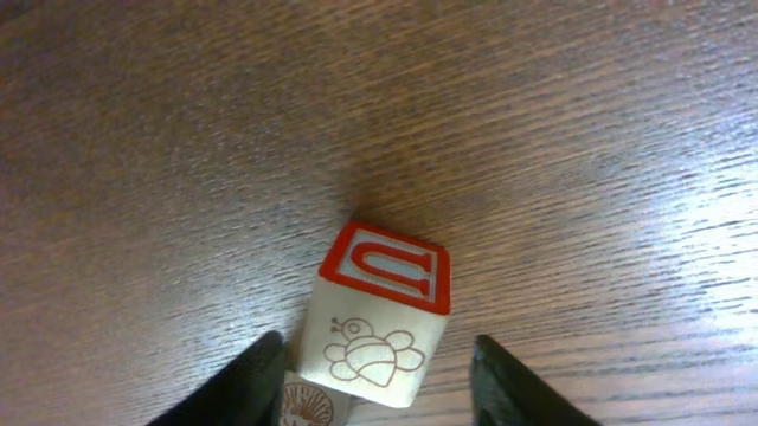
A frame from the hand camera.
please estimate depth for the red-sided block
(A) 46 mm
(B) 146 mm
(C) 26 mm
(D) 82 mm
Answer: (D)
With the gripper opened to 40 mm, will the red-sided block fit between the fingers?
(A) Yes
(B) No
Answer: (A)
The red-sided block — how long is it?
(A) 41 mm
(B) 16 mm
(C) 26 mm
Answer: (A)
